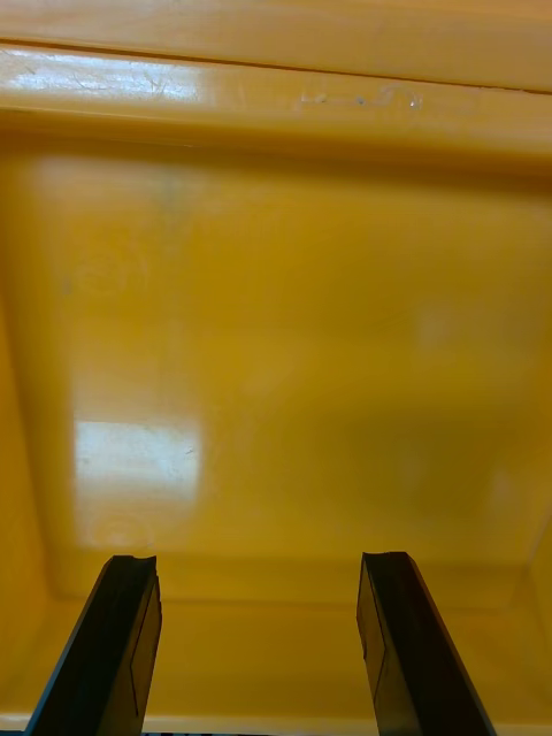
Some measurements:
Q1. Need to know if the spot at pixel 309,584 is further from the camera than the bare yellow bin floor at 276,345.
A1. Yes.

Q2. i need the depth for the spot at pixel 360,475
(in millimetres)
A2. Roughly 250 millimetres.

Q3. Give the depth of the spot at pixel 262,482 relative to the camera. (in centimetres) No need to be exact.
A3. Roughly 25 centimetres.

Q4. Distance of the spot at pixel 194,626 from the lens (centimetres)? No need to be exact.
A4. Roughly 28 centimetres.

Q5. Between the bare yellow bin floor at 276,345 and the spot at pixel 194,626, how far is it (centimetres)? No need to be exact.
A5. Roughly 19 centimetres.

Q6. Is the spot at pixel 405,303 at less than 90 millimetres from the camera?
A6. No.

